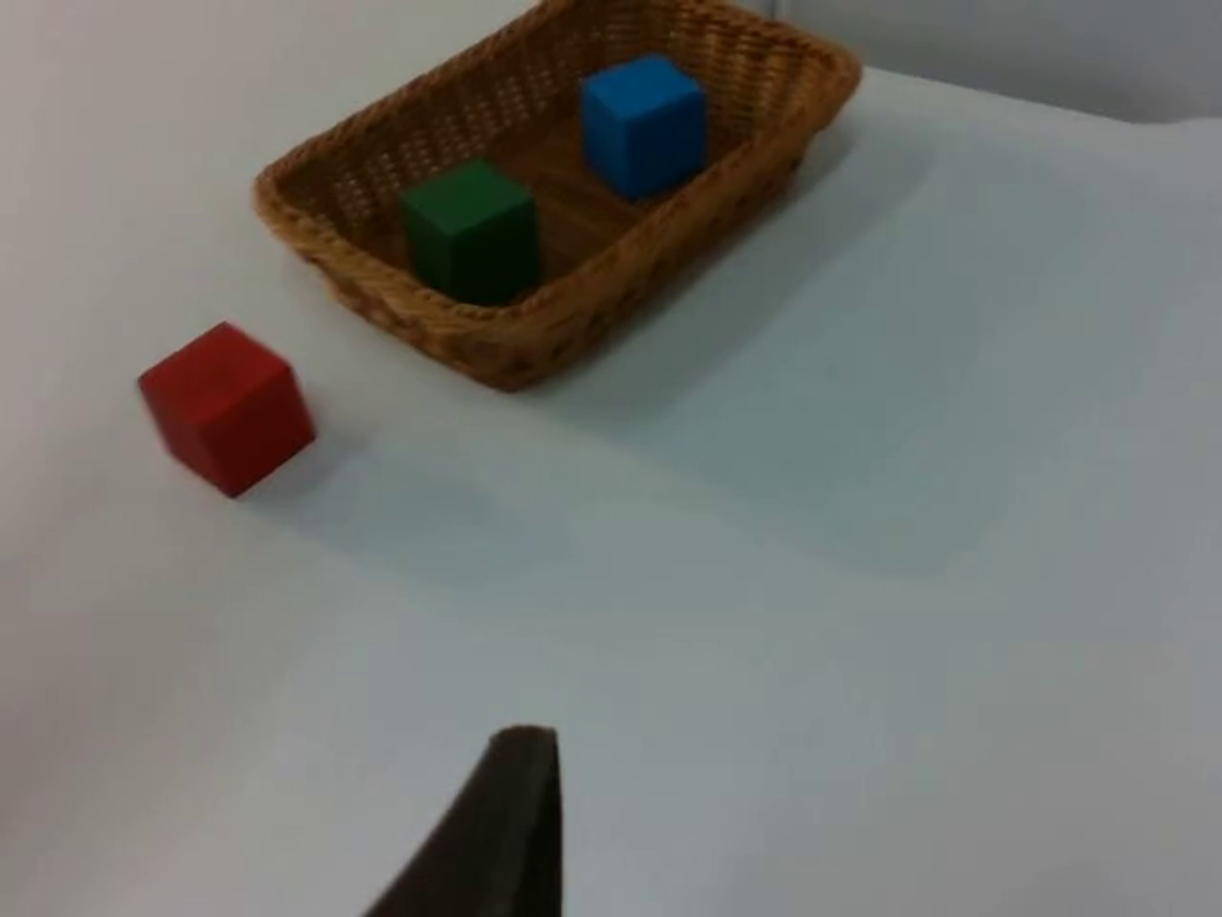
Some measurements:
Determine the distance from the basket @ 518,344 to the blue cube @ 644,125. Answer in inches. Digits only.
7.0
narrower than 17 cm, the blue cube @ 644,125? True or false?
True
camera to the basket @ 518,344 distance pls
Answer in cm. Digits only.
50.3
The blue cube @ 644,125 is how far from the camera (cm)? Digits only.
61.1
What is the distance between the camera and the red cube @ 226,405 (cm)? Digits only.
50.0
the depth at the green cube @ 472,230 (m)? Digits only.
0.548
